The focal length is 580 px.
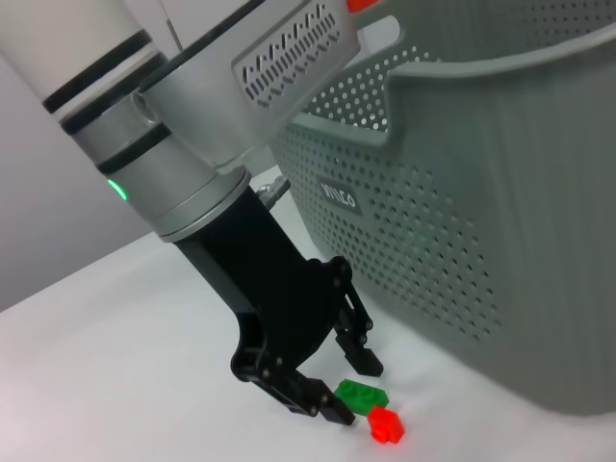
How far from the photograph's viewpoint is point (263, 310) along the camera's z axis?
0.28 meters

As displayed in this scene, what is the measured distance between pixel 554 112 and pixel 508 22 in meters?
0.36

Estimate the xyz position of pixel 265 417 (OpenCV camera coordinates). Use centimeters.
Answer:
(-3.2, 11.9, 38.2)

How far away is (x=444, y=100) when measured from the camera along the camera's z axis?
22.7cm

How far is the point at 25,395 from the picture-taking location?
1.669 feet

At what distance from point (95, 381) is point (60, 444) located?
0.06 m

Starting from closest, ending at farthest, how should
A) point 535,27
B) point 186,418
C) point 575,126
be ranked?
1. point 575,126
2. point 186,418
3. point 535,27

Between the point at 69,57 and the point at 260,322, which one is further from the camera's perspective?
the point at 260,322

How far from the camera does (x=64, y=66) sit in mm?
224

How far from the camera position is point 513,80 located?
198 millimetres

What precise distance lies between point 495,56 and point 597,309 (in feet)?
1.19

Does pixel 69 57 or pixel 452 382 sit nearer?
pixel 69 57

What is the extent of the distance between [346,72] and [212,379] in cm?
29.6

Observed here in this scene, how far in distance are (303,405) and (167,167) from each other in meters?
0.14

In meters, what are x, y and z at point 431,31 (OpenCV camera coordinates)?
(0.110, -0.190, 0.551)

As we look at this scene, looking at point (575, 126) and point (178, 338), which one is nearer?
point (575, 126)

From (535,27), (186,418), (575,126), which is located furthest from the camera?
(535,27)

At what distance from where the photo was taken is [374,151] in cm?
29.7

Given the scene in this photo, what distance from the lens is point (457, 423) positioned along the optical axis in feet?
1.06

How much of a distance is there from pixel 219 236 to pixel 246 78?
0.247ft

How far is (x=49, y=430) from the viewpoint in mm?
453

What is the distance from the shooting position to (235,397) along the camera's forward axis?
0.41 metres

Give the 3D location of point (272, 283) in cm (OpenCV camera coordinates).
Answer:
(-2.0, 2.4, 28.5)
